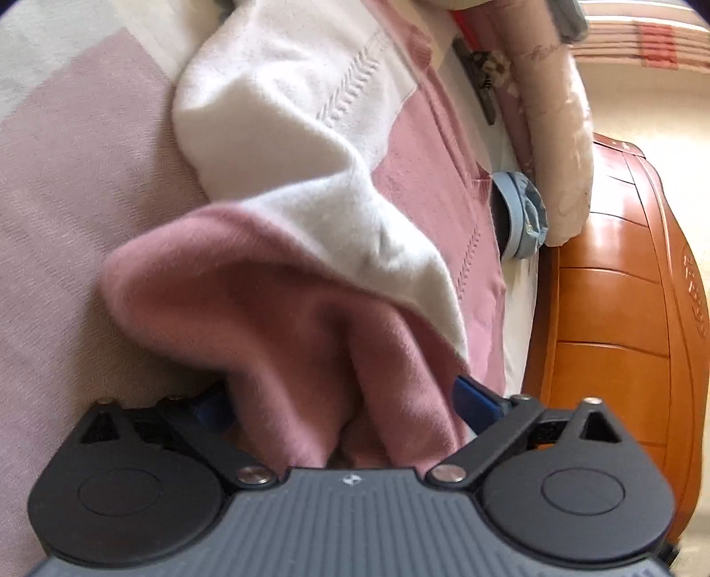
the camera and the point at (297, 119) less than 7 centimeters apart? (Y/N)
N.
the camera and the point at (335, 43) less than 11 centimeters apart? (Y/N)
N.
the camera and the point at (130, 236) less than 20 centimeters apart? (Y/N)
Y.
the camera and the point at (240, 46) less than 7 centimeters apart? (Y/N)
N.
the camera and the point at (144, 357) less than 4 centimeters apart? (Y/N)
N.
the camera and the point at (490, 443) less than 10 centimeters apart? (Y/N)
Y.
